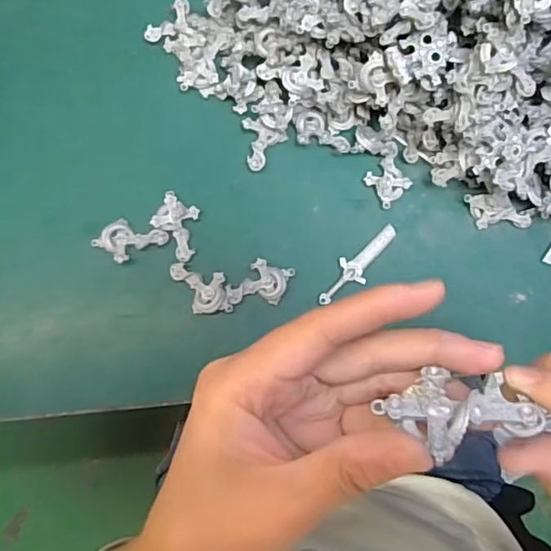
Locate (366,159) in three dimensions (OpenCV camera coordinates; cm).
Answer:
(7.0, -8.8, 42.7)

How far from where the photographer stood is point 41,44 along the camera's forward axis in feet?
1.460

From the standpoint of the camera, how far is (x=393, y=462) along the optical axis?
174mm

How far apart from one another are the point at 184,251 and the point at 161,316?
0.050 metres

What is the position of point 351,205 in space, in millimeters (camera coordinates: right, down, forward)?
(58, -53, 424)

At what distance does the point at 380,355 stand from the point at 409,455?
0.113ft

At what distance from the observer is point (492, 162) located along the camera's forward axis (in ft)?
1.245

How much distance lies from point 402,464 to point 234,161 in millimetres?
302

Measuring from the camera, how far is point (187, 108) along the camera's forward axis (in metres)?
0.437

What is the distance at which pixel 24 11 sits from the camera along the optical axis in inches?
17.64

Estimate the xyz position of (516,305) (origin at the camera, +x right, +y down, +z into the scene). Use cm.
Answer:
(17.7, 2.2, 41.0)

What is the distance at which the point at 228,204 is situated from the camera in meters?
0.426

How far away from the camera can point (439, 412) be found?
0.590 ft

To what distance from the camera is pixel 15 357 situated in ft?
1.347

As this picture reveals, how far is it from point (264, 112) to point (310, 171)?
0.054 metres

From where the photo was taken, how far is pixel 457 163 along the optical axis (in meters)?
0.396

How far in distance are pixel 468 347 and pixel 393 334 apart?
0.081 ft
